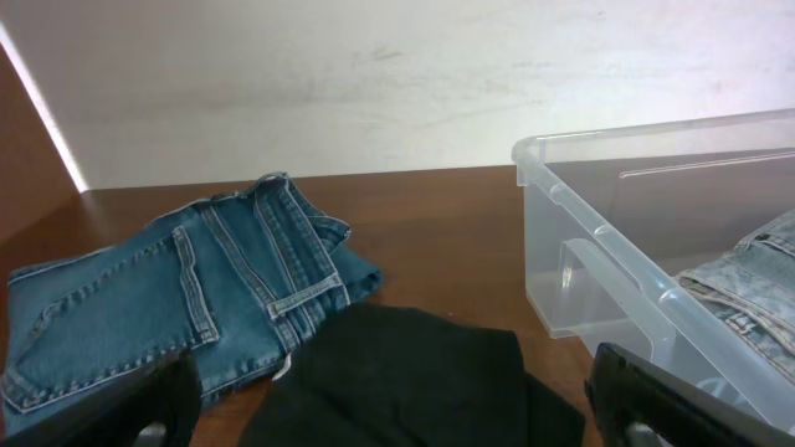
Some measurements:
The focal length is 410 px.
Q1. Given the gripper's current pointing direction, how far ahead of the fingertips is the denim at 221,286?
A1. 8 in.

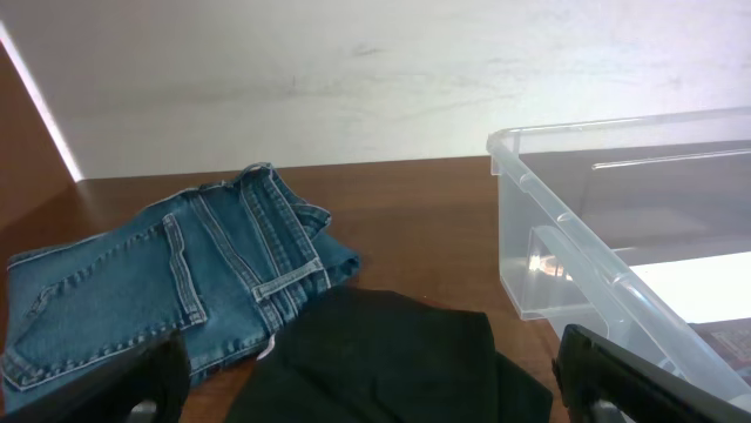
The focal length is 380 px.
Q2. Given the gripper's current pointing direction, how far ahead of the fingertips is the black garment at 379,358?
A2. 4 in.

